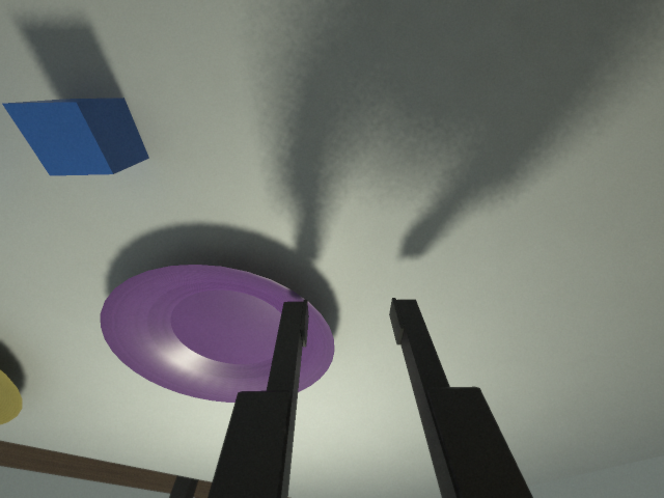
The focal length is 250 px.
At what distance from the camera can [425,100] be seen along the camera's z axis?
0.117 metres

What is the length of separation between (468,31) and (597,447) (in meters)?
0.622

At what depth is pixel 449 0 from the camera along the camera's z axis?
98mm

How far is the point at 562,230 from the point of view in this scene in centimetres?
16.1

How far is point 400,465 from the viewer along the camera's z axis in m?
0.417

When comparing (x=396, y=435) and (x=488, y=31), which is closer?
(x=488, y=31)

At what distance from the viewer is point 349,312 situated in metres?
0.200

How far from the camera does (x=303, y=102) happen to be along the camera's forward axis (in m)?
0.116

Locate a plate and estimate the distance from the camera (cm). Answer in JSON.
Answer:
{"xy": [208, 330], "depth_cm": 20.1}

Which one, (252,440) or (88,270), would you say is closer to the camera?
(252,440)

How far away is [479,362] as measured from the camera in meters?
0.246

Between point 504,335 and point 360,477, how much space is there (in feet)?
1.376

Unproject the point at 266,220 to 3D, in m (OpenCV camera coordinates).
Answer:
(-0.040, -0.017, 0.151)

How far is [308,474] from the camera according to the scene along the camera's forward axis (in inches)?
16.95

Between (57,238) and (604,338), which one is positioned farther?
(604,338)

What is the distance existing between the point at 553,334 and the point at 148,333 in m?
0.344

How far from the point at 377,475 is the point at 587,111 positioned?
57.7 centimetres

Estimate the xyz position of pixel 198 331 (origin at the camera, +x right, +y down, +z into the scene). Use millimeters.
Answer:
(-108, 67, 201)

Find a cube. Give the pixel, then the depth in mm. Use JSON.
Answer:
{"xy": [80, 135], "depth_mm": 98}
